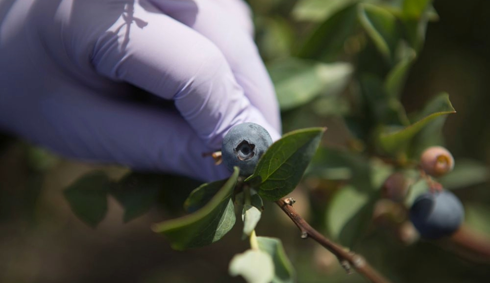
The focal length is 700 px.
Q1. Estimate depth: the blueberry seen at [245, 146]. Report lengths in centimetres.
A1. 19.4 centimetres.

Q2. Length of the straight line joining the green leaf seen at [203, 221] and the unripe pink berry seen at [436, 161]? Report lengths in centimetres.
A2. 8.1 centimetres.

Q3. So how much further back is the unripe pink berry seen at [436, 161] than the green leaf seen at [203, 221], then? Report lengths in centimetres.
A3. 3.6 centimetres.

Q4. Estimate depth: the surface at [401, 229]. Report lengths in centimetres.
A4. 27.3 centimetres.

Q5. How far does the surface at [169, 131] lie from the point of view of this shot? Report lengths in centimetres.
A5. 23.2 centimetres.

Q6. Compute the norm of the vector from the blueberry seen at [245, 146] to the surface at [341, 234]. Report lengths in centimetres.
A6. 6.8 centimetres.

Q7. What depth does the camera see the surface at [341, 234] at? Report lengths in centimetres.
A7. 24.4 centimetres.

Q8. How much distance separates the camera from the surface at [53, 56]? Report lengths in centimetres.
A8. 22.7 centimetres.

